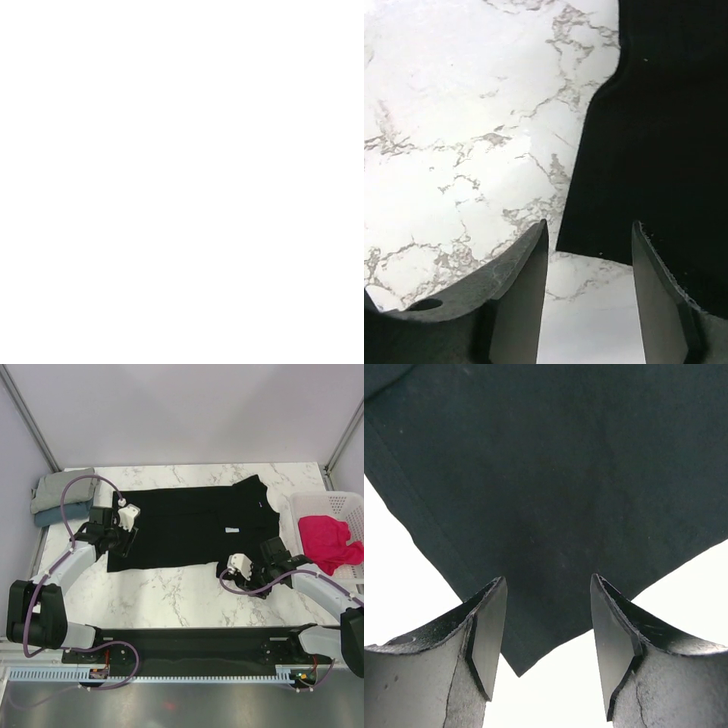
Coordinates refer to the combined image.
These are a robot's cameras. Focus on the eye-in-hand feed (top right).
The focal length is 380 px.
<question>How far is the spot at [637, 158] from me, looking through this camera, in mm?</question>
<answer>Roughly 160 millimetres from the viewpoint.</answer>
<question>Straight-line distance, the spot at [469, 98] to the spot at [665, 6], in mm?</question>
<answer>Around 87 millimetres.</answer>
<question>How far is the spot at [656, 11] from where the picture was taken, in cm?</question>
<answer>Roughly 14.2 centimetres.</answer>
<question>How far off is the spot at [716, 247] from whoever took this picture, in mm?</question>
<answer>169 millimetres, roughly.</answer>
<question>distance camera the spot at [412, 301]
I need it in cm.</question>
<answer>Around 19.6 centimetres.</answer>
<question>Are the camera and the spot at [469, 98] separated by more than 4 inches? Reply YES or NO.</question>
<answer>YES</answer>
